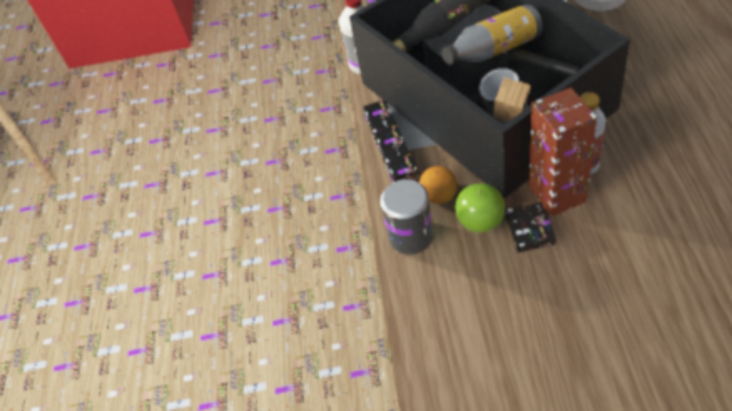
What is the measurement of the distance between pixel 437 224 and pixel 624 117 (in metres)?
0.409

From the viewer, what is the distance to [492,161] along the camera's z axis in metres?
1.197

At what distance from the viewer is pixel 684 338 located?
3.444ft

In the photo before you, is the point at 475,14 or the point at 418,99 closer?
the point at 418,99

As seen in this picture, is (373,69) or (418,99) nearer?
(418,99)

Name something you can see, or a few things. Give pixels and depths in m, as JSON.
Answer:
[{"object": "bottle", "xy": [448, 10], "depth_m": 1.335}, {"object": "box", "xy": [390, 142], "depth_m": 1.314}]

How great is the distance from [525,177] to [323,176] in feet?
3.717

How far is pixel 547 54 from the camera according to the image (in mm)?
1392

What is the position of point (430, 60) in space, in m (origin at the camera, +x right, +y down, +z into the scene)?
(0.122, -0.274, 1.384)

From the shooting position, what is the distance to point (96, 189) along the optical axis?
241.2 centimetres

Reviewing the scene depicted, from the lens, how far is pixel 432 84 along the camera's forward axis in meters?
1.213

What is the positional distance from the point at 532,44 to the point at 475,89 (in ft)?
0.506

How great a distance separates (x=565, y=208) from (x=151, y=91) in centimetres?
185.3

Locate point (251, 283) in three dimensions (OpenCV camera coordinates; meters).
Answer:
(-0.310, 0.210, 2.115)

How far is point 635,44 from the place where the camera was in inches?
55.90

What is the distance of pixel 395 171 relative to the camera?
1.273 m

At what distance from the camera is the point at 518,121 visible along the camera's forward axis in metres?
1.119
